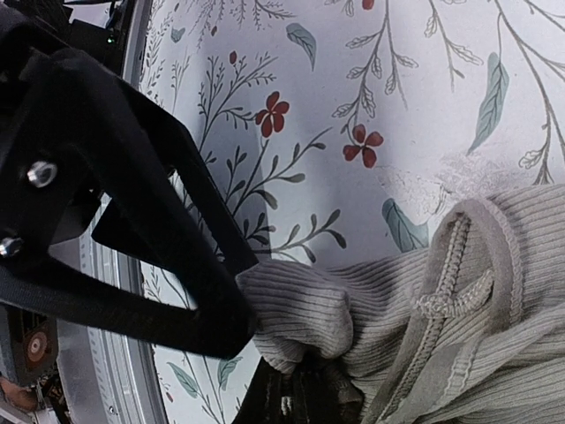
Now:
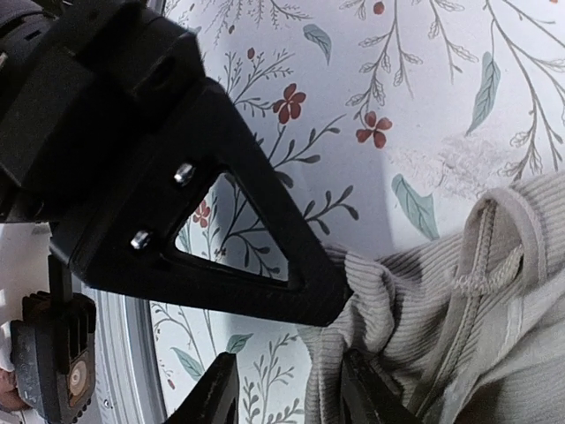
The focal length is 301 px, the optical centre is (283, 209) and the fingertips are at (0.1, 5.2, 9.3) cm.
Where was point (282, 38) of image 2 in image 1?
[264, 40]
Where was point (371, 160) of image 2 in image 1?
[359, 181]
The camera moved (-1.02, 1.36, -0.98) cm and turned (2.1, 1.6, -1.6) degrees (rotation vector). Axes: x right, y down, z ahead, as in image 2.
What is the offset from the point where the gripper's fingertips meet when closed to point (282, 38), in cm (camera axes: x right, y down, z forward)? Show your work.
In image 1: (264, 40)
Lens distortion: noticeable, but triangulation still works here
With the camera's turn undone = (264, 40) rotated by (-2.1, -1.6, 1.6) degrees = (260, 53)
Shift in x = 260 − 282 = -22 px
Pixels from centre = 260 − 283 = -23 px
Depth = (focal length × move right − pixels from centre × move ahead) / shift = (301 × (-1.02) − (-23) × (-0.98)) / (-22) = (-307.02 − 22.54) / (-22) = -329.56 / (-22) = 15.0 cm
Right of the camera ≈ -0.1 cm
Down from the camera ≈ -9.6 cm
Offset = (right, down, depth) − fingertips = (-0.1, -9.6, 15.0) − (0.1, 5.2, 9.3) = (-0.2, -14.8, 5.7) cm
If I closed now, would that point be between the fingertips? no
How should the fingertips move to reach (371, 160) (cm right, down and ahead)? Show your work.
In image 1: (359, 181)
Lens distortion: small
With the camera's turn undone = (359, 181) rotated by (-2.1, -1.6, 1.6) degrees = (351, 194)
Shift in y = 194 − 160 = 34 px
Pixels from centre = 194 − 209 = -15 px
Depth = (focal length × move down − pixels from centre × move ahead) / shift = (301 × 1.36 − (-15) × (-0.98)) / 34 = (409.36 − 14.7) / 34 = 394.66 / 34 = 11.6 cm
Right of the camera ≈ 3.5 cm
Down from the camera ≈ -2.0 cm
Offset = (right, down, depth) − fingertips = (3.5, -2.0, 11.6) − (0.1, 5.2, 9.3) = (3.4, -7.2, 2.3) cm
If I closed now, would that point be between the fingertips? no
